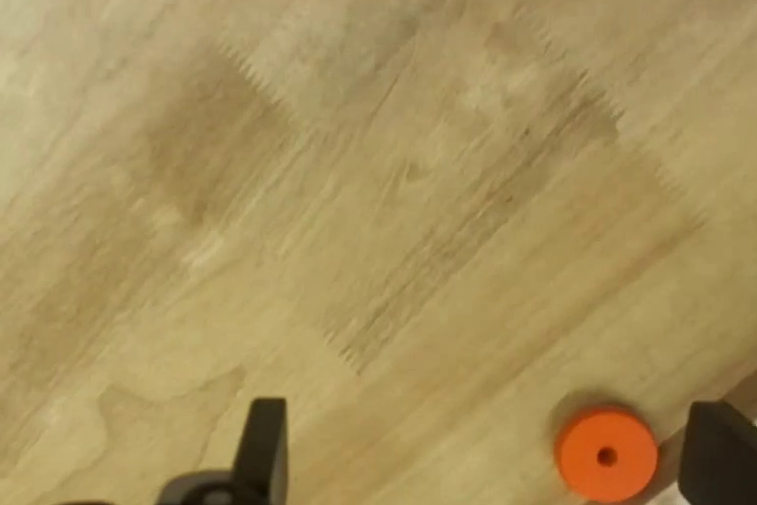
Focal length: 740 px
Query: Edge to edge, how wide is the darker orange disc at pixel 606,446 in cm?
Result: Roughly 3.7 cm.
